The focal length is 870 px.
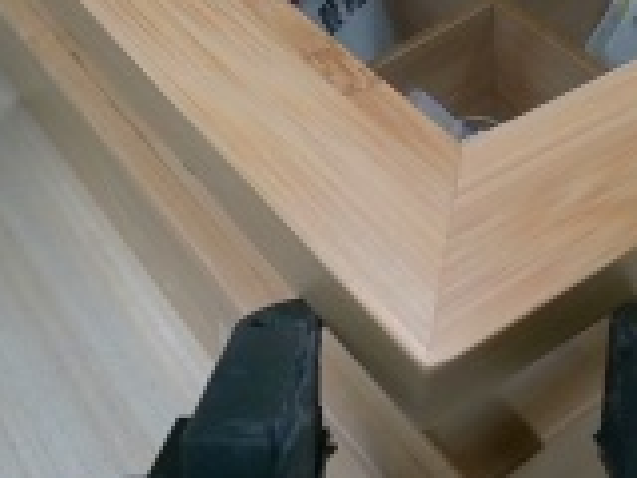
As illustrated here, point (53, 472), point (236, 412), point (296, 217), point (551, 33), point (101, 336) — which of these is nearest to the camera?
point (236, 412)

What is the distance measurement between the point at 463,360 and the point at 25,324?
18.4cm

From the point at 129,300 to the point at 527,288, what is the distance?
0.563 feet

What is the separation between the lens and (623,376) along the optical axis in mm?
87

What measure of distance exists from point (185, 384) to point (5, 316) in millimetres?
59

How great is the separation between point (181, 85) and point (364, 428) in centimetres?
4.6

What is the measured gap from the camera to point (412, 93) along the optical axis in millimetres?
172

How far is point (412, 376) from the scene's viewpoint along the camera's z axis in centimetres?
8.2

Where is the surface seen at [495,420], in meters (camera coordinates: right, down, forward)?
(0.021, 0.022, 0.102)

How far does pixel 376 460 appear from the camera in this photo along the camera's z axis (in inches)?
4.03

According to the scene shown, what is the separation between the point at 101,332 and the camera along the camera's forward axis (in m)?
0.234

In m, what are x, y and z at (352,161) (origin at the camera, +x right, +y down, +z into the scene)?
(0.004, -0.008, 0.094)

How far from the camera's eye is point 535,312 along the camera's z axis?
0.083 m

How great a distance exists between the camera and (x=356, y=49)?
20.2 centimetres

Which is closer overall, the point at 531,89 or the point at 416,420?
the point at 416,420

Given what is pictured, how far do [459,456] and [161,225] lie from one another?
8.8 centimetres

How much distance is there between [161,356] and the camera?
0.741ft

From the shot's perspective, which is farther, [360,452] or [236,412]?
[360,452]

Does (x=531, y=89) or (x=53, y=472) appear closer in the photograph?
(x=531, y=89)

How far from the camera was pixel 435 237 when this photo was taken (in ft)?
0.287

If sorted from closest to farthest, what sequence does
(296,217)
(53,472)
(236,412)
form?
(236,412) → (296,217) → (53,472)

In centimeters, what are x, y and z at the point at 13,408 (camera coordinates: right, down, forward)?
(-7.7, 4.3, 22.3)

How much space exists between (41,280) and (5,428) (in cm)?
4.6
